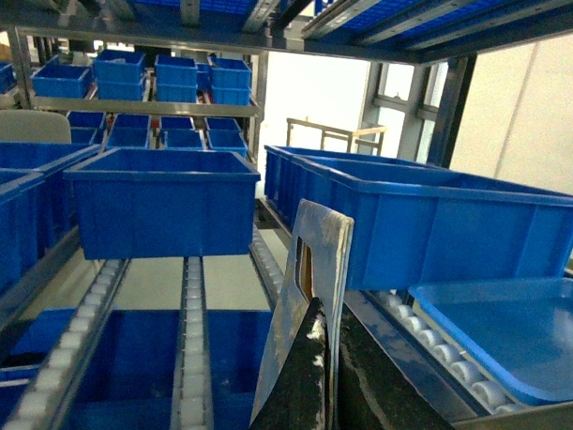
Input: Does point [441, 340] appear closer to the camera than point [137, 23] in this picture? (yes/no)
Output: yes
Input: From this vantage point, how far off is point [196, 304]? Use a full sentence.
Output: Measured from the camera, point [196, 304] is 57.3 centimeters away.
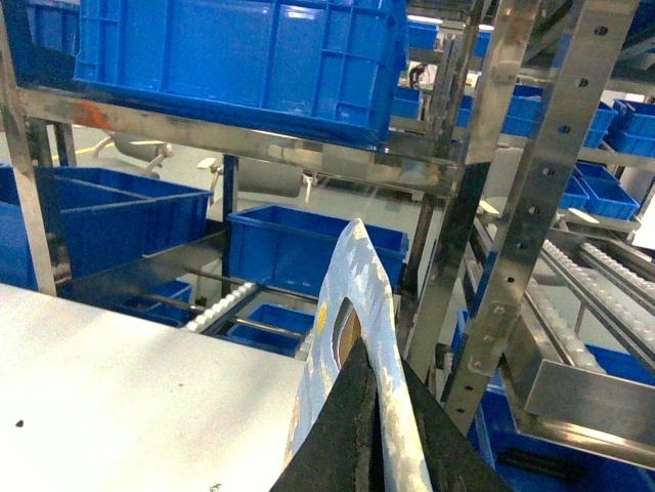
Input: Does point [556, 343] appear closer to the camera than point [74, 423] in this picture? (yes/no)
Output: no
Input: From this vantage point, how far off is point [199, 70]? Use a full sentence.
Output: Measured from the camera, point [199, 70] is 50.0 centimeters away.
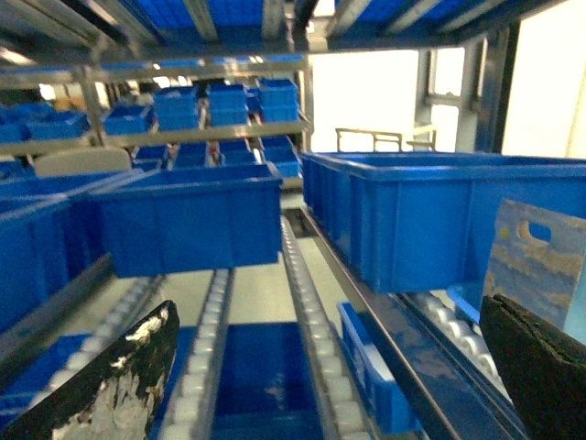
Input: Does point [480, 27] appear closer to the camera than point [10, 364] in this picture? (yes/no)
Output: no
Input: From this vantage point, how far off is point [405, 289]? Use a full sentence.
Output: Measured from the camera, point [405, 289] is 51.6 centimeters away.
